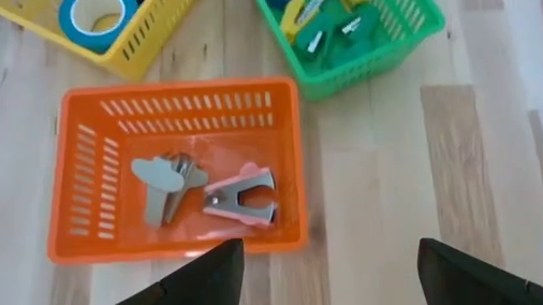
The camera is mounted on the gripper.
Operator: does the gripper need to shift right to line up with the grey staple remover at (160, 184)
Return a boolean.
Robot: False
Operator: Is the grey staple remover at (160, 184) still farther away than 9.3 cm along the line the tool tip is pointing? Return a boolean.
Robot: True
